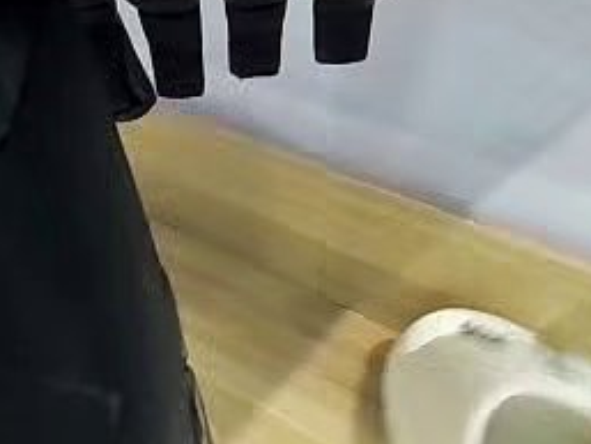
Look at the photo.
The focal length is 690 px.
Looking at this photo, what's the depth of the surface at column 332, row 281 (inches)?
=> 16.7 inches.
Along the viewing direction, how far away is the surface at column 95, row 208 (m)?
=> 0.063 metres.
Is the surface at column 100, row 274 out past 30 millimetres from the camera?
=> Yes.
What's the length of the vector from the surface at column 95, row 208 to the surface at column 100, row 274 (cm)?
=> 0.6 centimetres.
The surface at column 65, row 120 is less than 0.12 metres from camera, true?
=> Yes.
